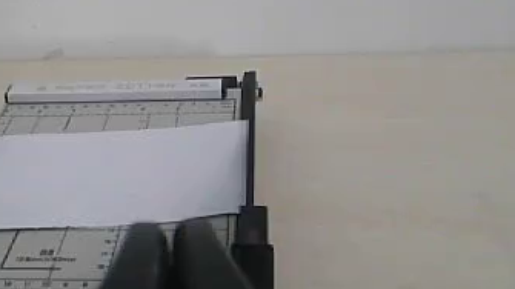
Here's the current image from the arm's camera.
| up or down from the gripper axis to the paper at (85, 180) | down |
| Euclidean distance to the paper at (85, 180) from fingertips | 35.2 cm |
